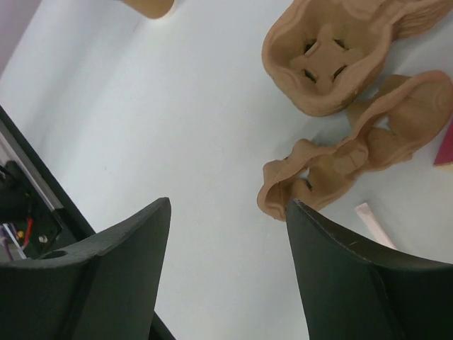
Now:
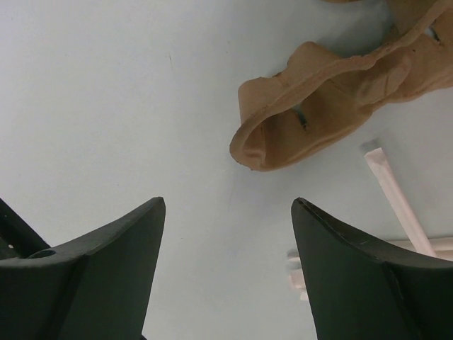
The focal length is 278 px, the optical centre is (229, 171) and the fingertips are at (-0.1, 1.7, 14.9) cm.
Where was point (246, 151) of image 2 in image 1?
[268, 204]
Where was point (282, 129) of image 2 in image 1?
[295, 192]
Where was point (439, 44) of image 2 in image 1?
[392, 134]
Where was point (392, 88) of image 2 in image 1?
[359, 162]
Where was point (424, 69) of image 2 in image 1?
[387, 149]
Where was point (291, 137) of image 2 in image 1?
[302, 197]
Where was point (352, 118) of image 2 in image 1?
[342, 183]
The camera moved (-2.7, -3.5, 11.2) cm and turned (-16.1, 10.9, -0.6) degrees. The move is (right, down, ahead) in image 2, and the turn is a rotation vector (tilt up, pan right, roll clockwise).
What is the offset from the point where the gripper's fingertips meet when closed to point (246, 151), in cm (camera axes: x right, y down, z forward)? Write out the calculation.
In image 1: (268, 204)
Lens distortion: small
Without the rotation = (268, 204) rotated by (16.1, -10.9, 0.6) degrees = (215, 125)
Parallax in x = 215 - 246 = -31 px
Pixels from centre = 215 - 229 = -14 px
Depth = (focal length · move right - pixels from centre · move ahead) / parallax = (278 · (-2.7) - (-14) · 11.2) / (-31) = (-750.6 - (-156.8)) / (-31) = -593.8 / (-31) = 19.2 cm
Right of the camera = (x - centre x) · depth / focal length = (246 - 229) · 19.2 / 278 = 1.2 cm
Down from the camera = (y - centre y) · depth / focal length = (151 - 171) · 19.2 / 278 = -1.4 cm
Offset = (right, down, depth) - fingertips = (1.2, -1.4, 19.2) - (-0.1, 1.7, 14.9) = (1.3, -3.1, 4.3) cm
Between the fingers? no
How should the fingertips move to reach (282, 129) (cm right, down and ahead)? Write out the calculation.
In image 1: (295, 192)
Lens distortion: small
Without the rotation = (295, 192) rotated by (16.1, -10.9, 0.6) degrees = (241, 114)
Parallax in x = 241 - 282 = -41 px
Pixels from centre = 241 - 229 = 12 px
Depth = (focal length · move right - pixels from centre · move ahead) / parallax = (278 · (-2.7) - 12 · 11.2) / (-41) = (-750.6 - 134.4) / (-41) = -885 / (-41) = 21.6 cm
Right of the camera = (x - centre x) · depth / focal length = (282 - 229) · 21.6 / 278 = 4.1 cm
Down from the camera = (y - centre y) · depth / focal length = (129 - 171) · 21.6 / 278 = -3.3 cm
Offset = (right, down, depth) - fingertips = (4.1, -3.3, 21.6) - (-0.1, 1.7, 14.9) = (4.2, -5.0, 6.7) cm
Between the fingers? no
